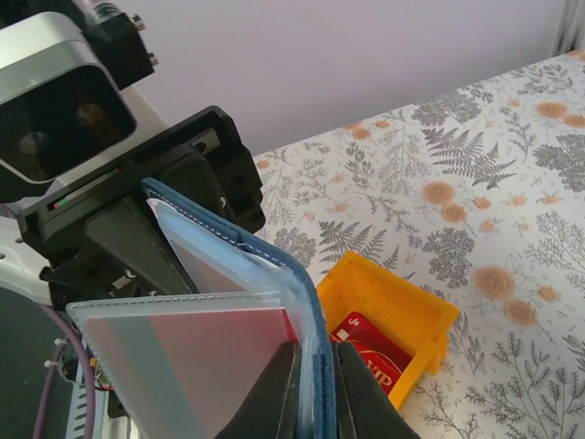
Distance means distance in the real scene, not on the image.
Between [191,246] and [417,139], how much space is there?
53.9 centimetres

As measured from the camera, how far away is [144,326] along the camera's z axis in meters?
0.093

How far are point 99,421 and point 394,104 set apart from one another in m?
0.634

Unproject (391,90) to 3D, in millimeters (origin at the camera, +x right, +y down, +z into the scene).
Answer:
(173, -225, 674)

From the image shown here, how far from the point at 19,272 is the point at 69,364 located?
7.02 inches

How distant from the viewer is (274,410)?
62mm

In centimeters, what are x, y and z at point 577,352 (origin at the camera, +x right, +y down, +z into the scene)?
(26.6, 12.4, 34.8)

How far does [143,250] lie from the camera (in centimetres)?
15.0

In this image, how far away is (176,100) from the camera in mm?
612

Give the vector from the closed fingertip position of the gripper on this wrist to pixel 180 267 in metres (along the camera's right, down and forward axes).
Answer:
(-0.049, -0.017, 0.054)

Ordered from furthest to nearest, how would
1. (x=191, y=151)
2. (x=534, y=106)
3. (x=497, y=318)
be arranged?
1. (x=534, y=106)
2. (x=497, y=318)
3. (x=191, y=151)

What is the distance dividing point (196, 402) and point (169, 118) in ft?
1.931

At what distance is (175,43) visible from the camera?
555 mm

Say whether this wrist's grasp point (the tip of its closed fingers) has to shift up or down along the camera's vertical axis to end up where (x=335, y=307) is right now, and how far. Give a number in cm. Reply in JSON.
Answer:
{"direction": "down", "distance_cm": 5.4}

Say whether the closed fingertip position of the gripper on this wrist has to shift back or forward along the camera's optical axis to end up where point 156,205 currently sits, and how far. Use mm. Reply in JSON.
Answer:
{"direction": "forward", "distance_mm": 37}

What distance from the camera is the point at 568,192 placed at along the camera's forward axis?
46.4 cm

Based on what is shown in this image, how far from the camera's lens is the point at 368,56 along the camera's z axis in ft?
2.046

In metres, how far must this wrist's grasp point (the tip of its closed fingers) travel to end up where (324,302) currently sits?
0.286

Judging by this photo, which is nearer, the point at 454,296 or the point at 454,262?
the point at 454,296

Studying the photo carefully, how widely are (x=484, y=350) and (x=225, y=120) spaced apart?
33.5 cm

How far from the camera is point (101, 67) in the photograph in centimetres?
12.2

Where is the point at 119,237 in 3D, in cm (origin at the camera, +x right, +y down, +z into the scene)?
(-6.5, 0.7, 15.2)

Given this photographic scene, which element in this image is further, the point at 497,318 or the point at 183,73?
the point at 183,73

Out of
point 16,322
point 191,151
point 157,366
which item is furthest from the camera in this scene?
point 16,322

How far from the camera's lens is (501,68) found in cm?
68.9

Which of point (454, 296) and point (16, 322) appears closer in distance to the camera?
point (454, 296)

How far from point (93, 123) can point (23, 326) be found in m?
0.510
